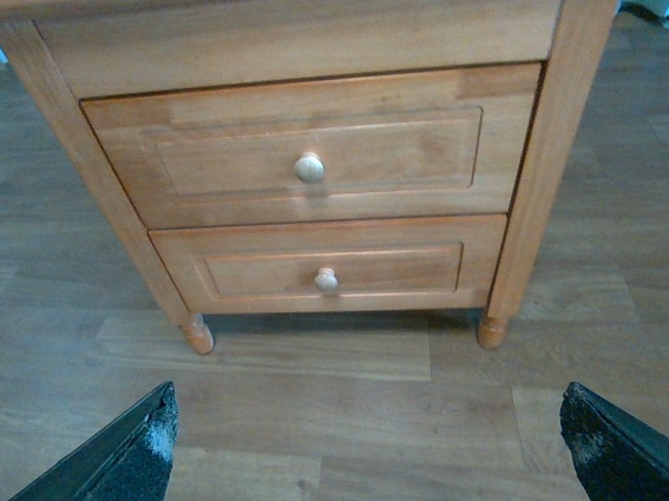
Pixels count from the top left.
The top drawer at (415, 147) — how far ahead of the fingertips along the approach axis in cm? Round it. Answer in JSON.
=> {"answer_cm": 33}
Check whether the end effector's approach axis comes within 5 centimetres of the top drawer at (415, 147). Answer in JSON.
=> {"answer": false}
